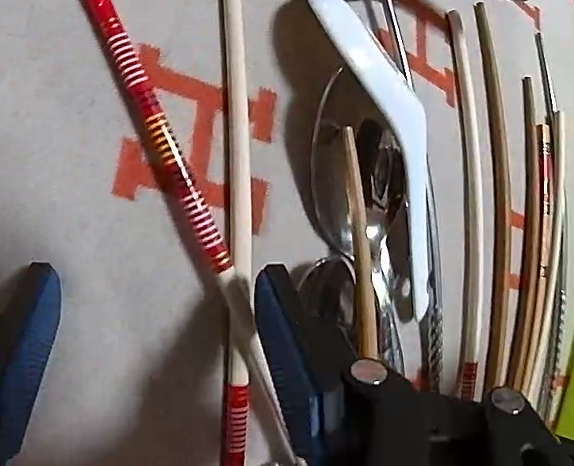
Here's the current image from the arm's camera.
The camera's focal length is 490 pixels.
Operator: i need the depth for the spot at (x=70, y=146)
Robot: approx. 4.6 in
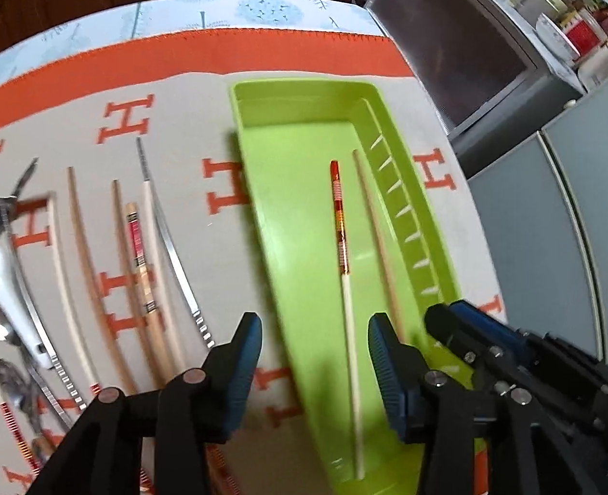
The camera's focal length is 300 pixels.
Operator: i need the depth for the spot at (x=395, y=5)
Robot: approx. 23.7 in
